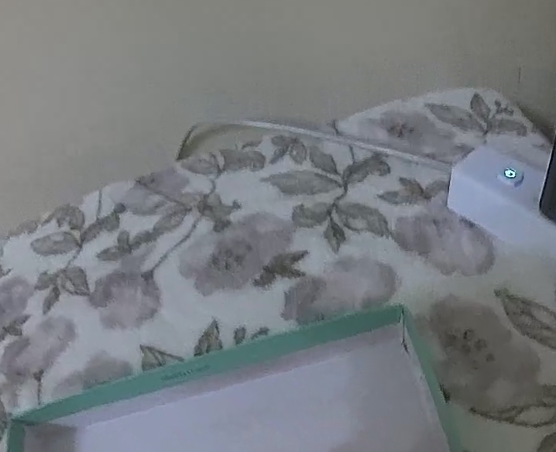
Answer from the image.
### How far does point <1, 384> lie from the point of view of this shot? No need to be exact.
About 11 inches.

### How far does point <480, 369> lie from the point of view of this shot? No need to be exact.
About 9 inches.

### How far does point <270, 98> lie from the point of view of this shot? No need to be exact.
About 16 inches.

